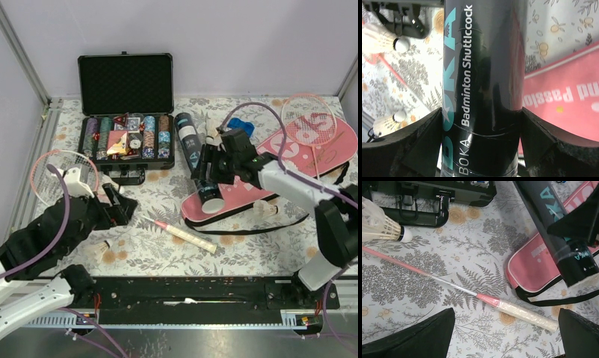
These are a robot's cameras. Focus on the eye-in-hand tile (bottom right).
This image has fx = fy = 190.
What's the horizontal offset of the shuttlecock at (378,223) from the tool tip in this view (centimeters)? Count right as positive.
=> -19
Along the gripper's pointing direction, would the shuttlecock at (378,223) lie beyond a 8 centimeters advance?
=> Yes.
